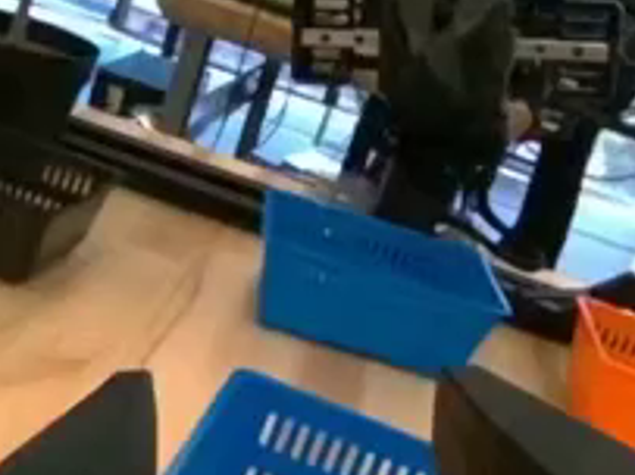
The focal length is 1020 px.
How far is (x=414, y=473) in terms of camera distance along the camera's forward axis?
412 millimetres

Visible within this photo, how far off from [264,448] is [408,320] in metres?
0.209

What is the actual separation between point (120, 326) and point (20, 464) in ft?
1.564

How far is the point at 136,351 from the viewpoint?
525 mm

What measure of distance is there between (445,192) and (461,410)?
654 mm

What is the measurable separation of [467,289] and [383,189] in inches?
4.47

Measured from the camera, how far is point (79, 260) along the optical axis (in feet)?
1.997

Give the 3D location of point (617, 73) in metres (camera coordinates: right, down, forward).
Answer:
(0.167, -0.092, 0.593)

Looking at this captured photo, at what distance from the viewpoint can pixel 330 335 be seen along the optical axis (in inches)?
24.17

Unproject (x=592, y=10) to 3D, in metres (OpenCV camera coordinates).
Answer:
(0.150, -0.126, 0.581)

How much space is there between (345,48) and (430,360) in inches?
7.62

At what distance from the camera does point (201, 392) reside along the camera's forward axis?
51.0cm

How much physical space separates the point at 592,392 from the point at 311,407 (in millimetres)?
247

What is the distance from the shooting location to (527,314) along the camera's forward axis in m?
0.773

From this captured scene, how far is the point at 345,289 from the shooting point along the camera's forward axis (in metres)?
0.602

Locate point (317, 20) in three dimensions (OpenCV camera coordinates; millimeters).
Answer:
(-2, -129, 607)

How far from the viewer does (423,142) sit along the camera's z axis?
0.735 metres

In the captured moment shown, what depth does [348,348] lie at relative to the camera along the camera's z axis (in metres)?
0.617
